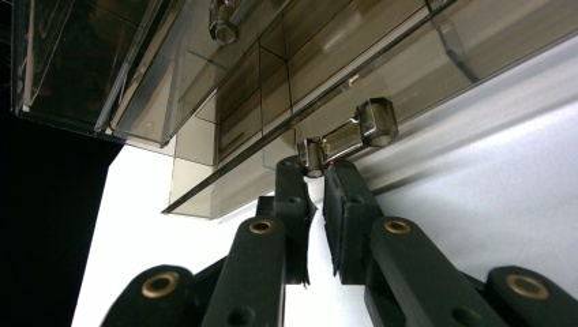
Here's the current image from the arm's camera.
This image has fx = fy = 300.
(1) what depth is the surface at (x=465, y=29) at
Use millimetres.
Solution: 75
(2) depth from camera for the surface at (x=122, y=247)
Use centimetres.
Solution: 34.7
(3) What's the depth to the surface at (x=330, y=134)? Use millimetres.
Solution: 99
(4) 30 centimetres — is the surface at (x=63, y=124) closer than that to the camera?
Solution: Yes.
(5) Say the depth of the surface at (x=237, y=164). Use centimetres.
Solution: 13.0
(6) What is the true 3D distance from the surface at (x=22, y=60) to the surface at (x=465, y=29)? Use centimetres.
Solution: 15.0
